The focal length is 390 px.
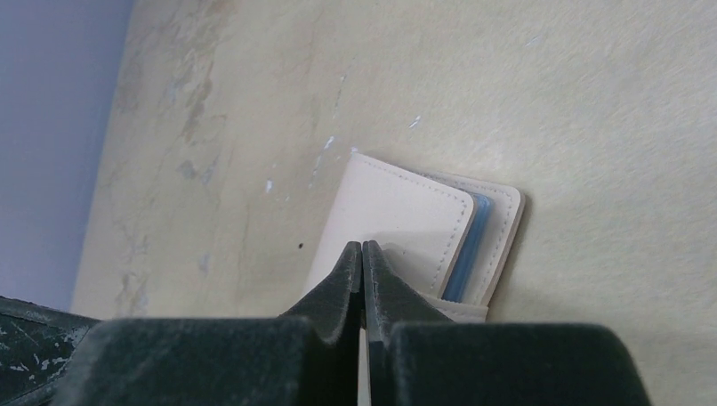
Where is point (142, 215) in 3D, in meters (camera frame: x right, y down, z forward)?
(-0.170, 0.010, 0.307)

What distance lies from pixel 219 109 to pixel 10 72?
0.458m

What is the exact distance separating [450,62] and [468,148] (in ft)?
0.113

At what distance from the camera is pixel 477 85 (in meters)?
0.133

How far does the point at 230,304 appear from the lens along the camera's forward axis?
0.682 feet

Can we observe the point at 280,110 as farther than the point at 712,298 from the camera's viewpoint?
Yes

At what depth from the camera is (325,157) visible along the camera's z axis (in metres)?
0.178

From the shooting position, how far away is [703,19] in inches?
3.72

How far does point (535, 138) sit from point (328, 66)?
0.108 m

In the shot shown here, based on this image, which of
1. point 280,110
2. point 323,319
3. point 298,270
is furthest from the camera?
point 280,110

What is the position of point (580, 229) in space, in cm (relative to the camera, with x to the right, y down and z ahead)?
(6.1, 0.7, 10.4)

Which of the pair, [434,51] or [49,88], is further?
[49,88]

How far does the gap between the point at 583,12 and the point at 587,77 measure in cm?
2.1

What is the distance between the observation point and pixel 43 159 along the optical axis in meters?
0.520

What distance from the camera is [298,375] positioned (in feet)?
0.104

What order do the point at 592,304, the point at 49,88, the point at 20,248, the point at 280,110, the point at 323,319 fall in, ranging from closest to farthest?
1. the point at 323,319
2. the point at 592,304
3. the point at 280,110
4. the point at 20,248
5. the point at 49,88

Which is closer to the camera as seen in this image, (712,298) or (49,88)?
(712,298)

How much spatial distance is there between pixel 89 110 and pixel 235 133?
459 mm

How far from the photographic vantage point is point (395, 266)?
135mm

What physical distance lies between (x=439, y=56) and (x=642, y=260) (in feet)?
0.314

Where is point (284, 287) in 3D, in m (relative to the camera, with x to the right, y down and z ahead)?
(-0.035, 0.039, 0.181)

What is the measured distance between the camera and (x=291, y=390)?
1.22 inches

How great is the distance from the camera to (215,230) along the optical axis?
0.756 ft
